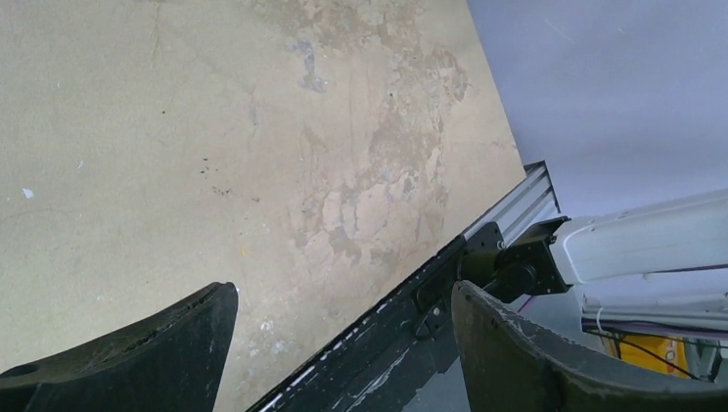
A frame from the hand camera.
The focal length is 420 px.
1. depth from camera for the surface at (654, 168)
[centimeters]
~62.7 cm
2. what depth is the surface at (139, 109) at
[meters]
~0.338 m
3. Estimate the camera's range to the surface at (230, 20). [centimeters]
~40.1 cm
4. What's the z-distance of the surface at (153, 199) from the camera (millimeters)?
~336 mm
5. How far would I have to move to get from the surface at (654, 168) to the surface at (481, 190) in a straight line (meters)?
~0.262 m
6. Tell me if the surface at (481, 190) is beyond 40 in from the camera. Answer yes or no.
no
